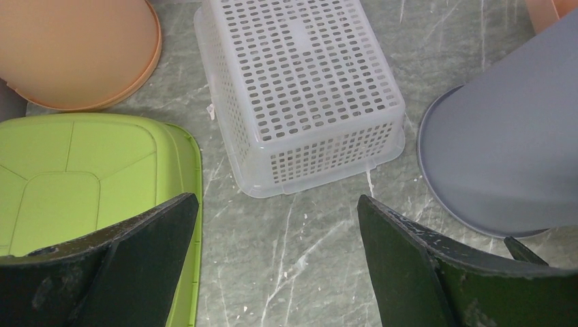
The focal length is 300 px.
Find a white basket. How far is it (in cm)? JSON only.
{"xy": [307, 100], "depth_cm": 35.2}
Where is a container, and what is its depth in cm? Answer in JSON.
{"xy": [95, 166], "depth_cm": 34.1}
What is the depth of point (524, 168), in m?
0.300
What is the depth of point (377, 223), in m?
0.120
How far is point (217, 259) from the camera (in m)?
0.396
